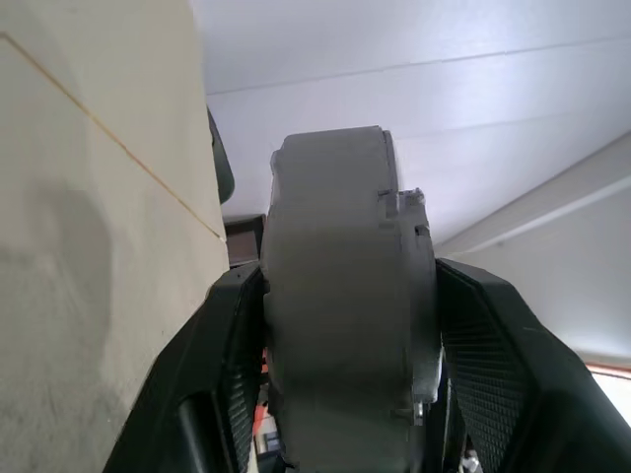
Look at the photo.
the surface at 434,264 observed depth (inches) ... 3
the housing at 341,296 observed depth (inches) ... 3
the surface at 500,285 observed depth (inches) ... 3
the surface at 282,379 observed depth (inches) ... 3
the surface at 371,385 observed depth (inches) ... 3
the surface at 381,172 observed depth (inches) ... 4
